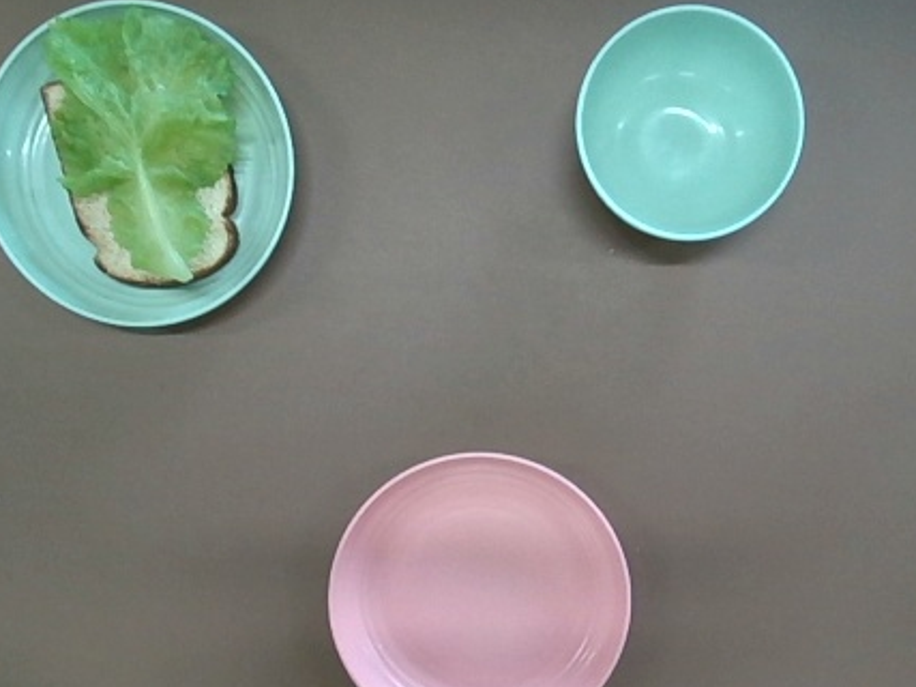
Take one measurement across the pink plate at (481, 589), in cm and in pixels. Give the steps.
Actual size ~ 19.7 cm
Edge pixels: (329, 600), (629, 600)
Apparent size = 629 - 329 = 300 px
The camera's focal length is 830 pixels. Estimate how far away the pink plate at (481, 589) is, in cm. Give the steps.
Distance = focal length * actual size / apparent size = 830 * 19.7 / 300 = 54.5 cm
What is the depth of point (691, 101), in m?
0.51
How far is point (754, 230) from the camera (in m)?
0.54
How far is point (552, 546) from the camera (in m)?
0.56
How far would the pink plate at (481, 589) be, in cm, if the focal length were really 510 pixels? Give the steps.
Distance = focal length * actual size / apparent size = 510 * 19.7 / 300 = 33.5 cm
